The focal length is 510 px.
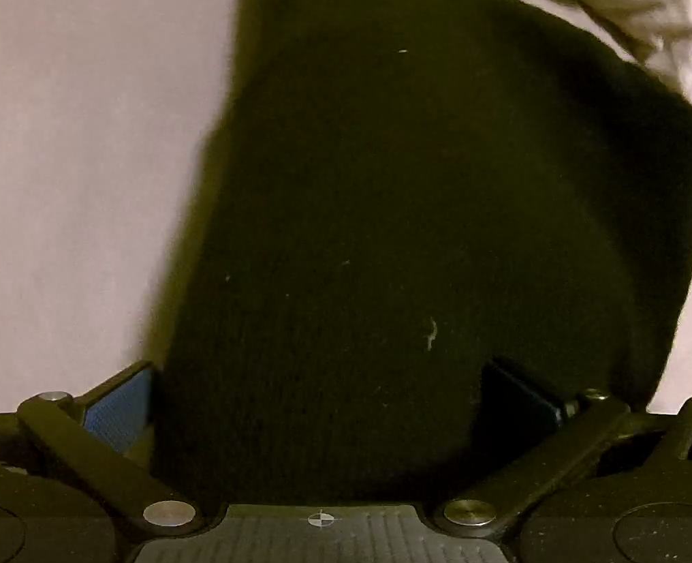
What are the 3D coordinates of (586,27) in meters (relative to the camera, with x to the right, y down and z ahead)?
(0.220, -0.222, 0.375)

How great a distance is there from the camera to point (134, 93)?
17.8 cm

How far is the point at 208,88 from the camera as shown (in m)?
0.196

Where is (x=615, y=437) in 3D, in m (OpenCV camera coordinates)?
(0.051, 0.030, 0.082)

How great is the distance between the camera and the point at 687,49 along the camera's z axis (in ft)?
1.276

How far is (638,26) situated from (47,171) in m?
0.492

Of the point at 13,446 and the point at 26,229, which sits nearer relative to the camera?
the point at 13,446

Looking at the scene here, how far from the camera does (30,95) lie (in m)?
0.154

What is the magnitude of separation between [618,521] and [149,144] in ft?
0.610

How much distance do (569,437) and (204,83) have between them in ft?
0.617

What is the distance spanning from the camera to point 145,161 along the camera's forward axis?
176mm

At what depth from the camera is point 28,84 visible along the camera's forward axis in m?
0.155

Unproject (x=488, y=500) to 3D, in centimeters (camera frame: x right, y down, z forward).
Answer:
(2.1, 3.2, 6.8)

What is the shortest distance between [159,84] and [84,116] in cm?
3.5

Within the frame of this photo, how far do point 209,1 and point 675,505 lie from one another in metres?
0.250

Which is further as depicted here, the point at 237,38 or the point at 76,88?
the point at 237,38

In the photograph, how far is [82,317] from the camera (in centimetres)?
15.6

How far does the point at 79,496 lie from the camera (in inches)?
2.39

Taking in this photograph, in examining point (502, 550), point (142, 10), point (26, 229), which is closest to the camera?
point (502, 550)

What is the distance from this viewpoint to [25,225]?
0.487 ft

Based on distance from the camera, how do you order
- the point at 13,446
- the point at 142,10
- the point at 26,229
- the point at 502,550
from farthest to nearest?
the point at 142,10 > the point at 26,229 > the point at 13,446 > the point at 502,550

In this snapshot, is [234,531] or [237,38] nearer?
[234,531]
